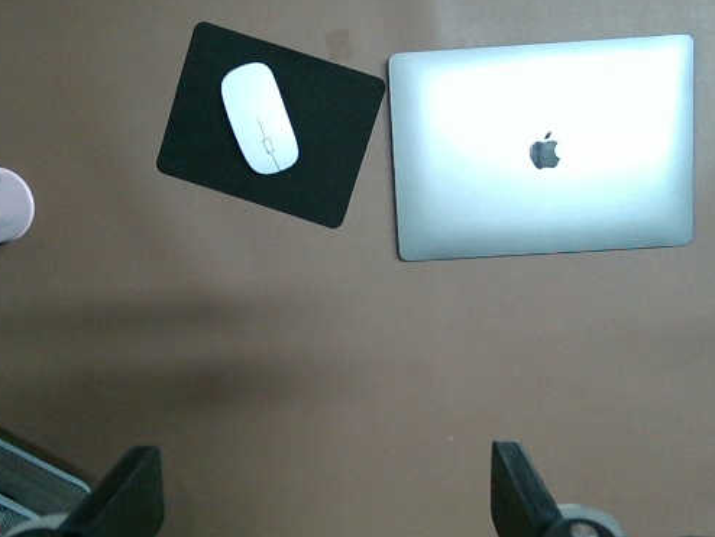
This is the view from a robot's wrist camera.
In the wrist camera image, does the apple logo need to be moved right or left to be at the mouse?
Left.
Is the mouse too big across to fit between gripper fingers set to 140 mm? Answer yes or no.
No.
